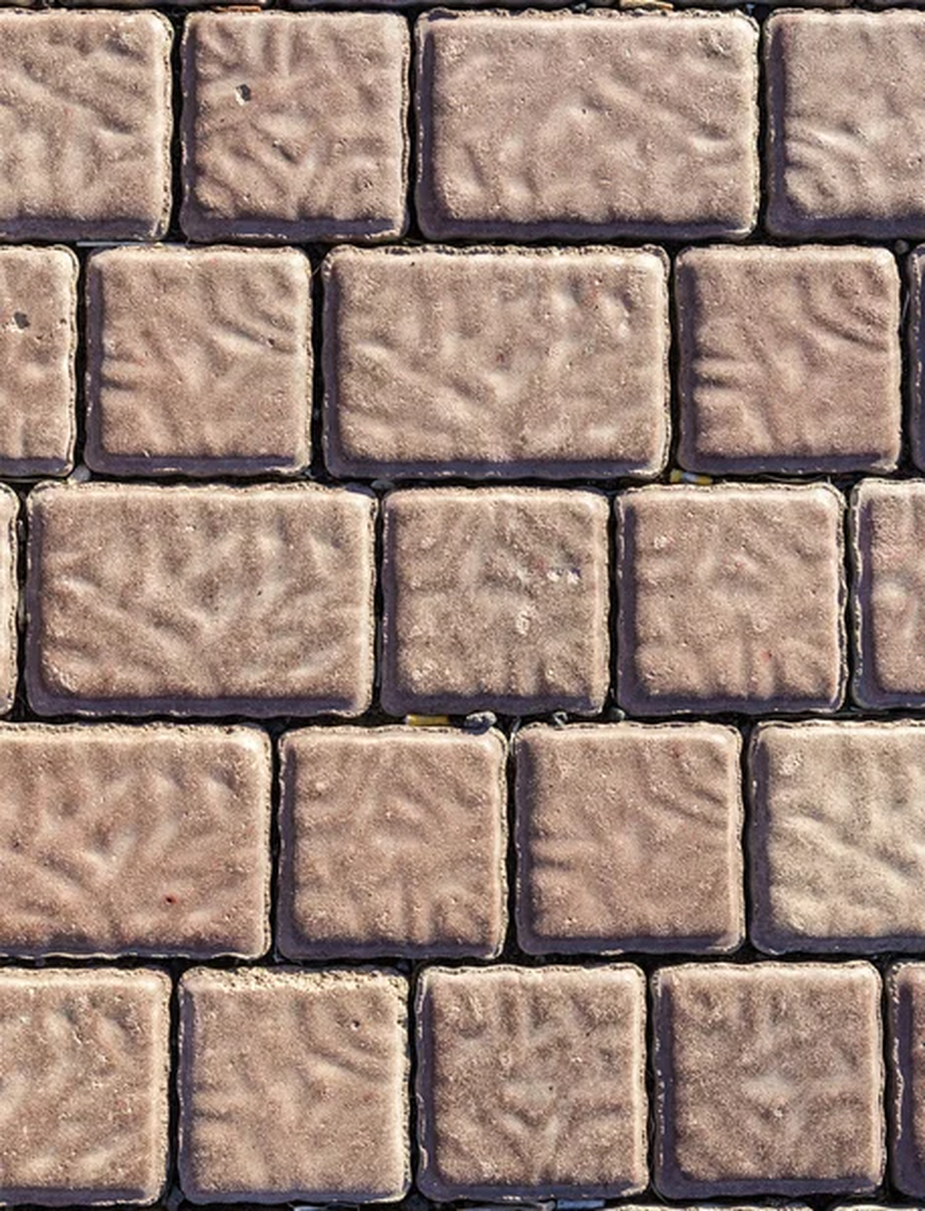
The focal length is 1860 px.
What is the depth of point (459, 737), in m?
0.943
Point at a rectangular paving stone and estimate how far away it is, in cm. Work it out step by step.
Pixel: (200, 598)
Edges: (27, 598), (370, 602)
Size in the image = √((370 - 27)² + (602 - 598)²) = 343 px
Physical size ≈ 17.4 cm
Distance from the camera = focal length × physical size / size in the image = 1860 × 17.4 / 343 = 94.4 cm
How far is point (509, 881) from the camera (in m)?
0.948
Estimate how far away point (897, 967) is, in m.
0.951
